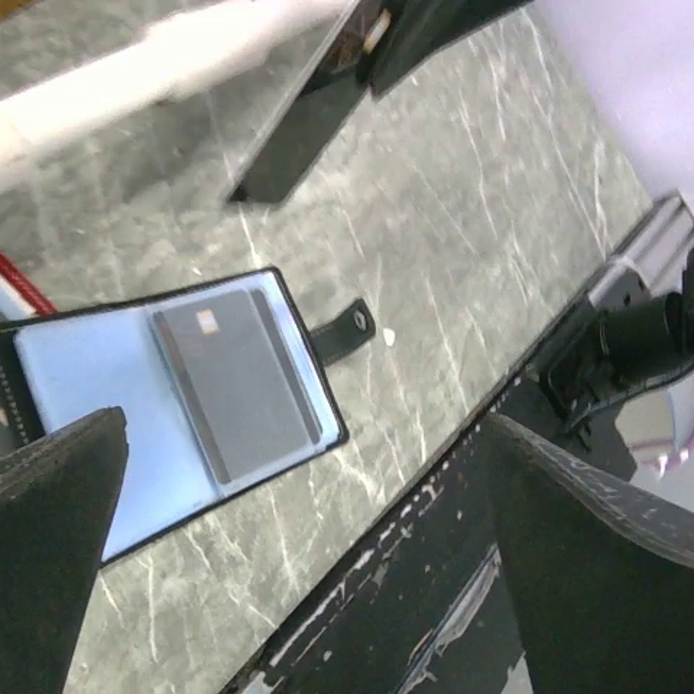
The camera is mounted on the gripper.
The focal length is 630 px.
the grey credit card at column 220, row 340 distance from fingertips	16.2 cm
